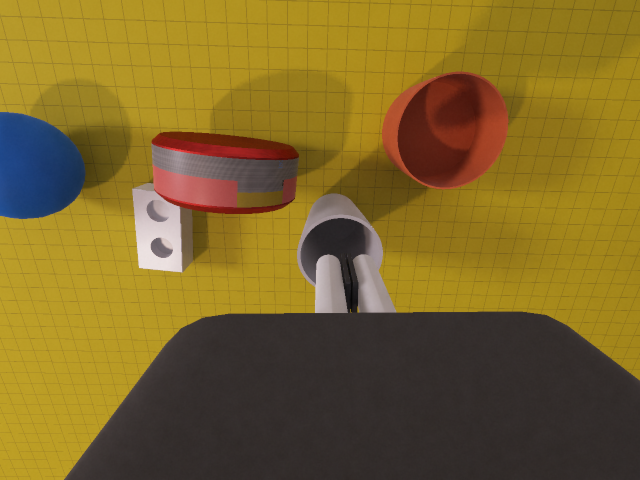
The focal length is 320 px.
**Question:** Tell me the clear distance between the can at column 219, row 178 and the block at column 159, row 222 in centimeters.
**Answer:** 1 cm

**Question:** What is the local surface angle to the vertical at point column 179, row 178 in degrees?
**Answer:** 69 degrees

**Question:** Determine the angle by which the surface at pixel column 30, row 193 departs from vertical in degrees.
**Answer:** 41 degrees

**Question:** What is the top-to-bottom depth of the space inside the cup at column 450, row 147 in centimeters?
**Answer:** 4 cm

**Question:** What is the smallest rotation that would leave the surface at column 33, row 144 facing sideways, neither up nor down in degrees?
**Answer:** 27 degrees

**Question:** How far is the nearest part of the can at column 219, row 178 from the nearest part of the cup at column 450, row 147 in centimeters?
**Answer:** 6 cm

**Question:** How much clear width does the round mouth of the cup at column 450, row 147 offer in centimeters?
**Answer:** 6 cm

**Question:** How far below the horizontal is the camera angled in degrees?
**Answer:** 70 degrees

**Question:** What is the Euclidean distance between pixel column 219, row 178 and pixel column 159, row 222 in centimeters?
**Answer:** 10 cm

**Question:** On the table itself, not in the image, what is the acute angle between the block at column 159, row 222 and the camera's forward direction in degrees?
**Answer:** 8 degrees

